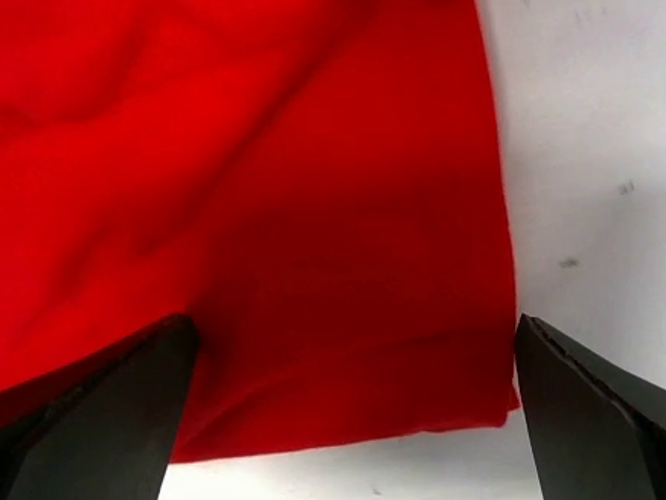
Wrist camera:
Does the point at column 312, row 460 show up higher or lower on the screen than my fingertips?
lower
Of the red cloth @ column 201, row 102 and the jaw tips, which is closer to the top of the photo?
the red cloth @ column 201, row 102
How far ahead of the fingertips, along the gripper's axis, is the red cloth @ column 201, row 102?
approximately 27mm
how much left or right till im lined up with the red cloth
left by 32mm
